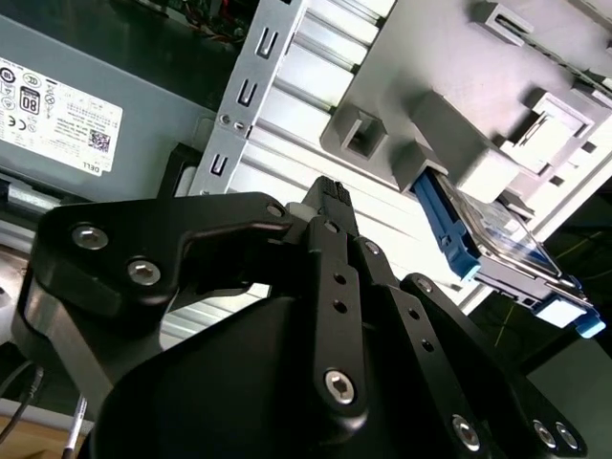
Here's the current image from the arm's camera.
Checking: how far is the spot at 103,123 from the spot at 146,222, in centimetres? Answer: around 13.1 centimetres
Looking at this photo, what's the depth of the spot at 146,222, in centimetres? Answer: around 8.5 centimetres
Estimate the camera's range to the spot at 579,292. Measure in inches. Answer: around 10.4 inches
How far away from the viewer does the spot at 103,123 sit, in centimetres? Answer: around 18.7 centimetres
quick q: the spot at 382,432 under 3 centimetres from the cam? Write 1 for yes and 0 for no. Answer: 0
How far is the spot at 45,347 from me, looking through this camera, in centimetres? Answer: around 7.8 centimetres
